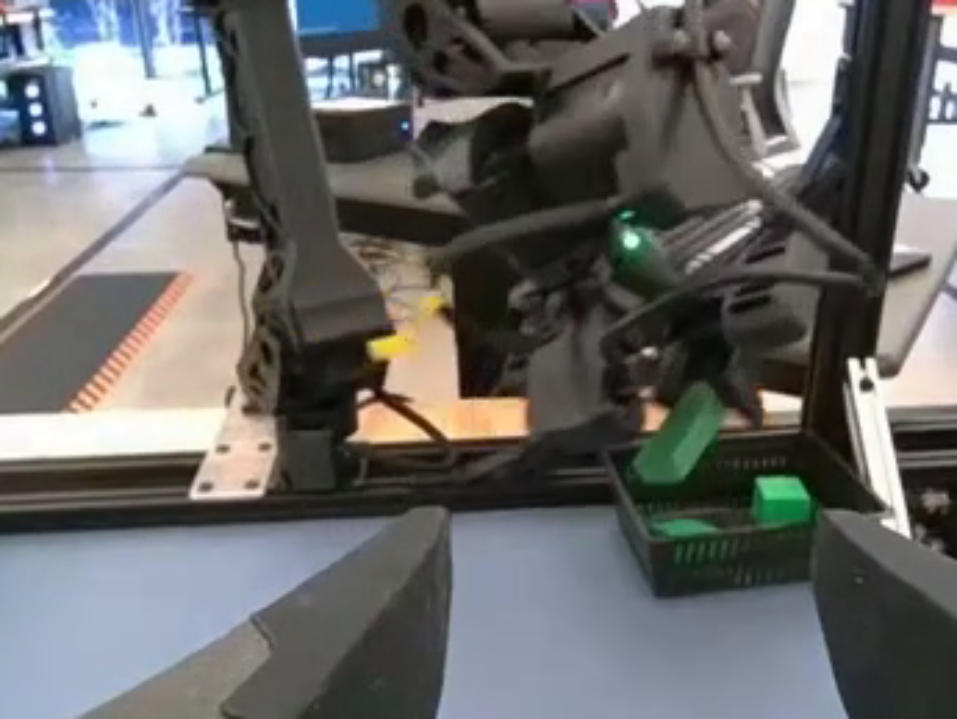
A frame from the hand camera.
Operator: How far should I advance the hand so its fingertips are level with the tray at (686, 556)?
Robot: Roughly 369 mm ahead of the tips.
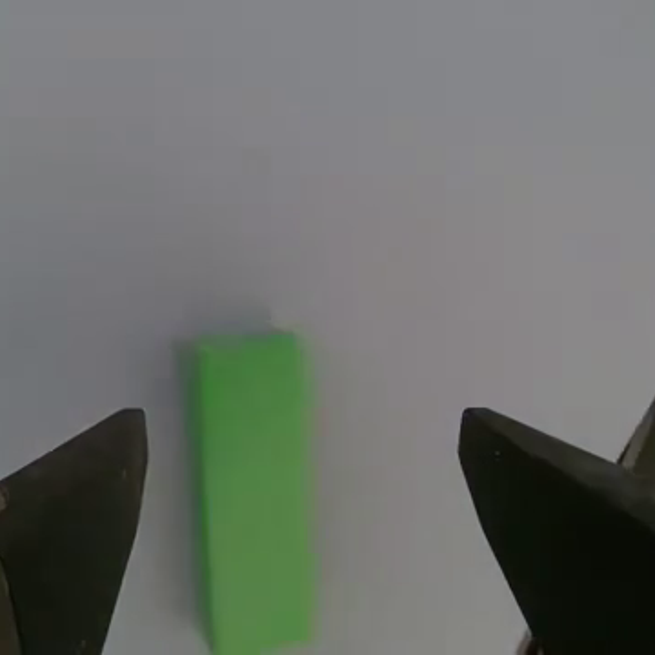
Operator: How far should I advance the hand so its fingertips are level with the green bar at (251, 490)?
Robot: Roughly 26 mm ahead of the tips.
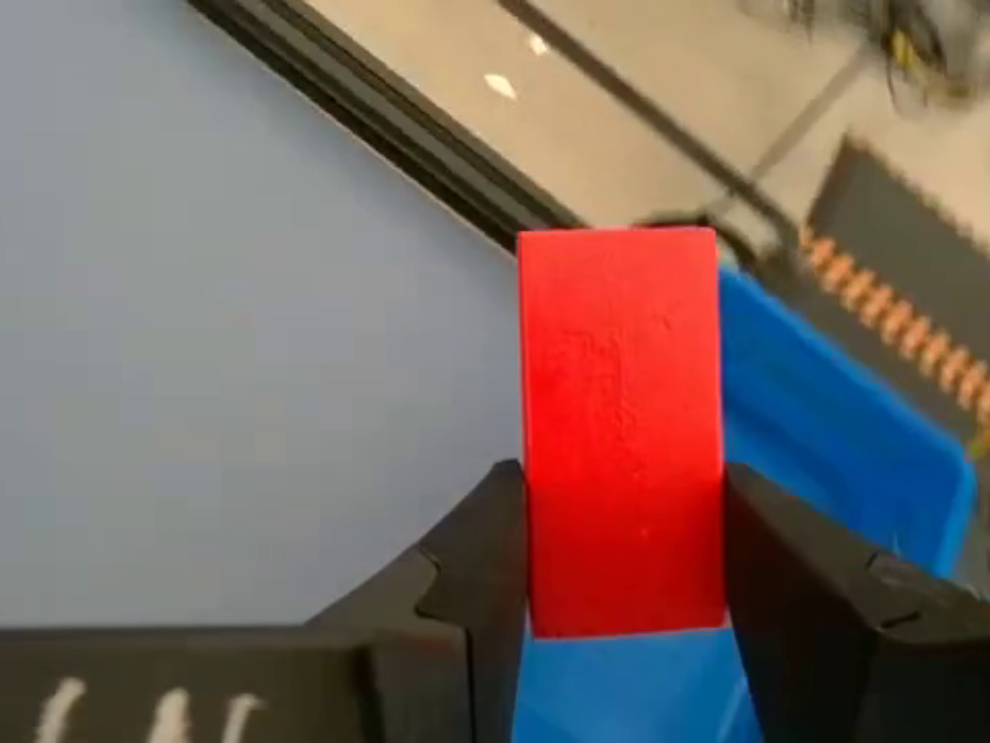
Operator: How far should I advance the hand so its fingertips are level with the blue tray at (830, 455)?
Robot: Roughly 116 mm ahead of the tips.
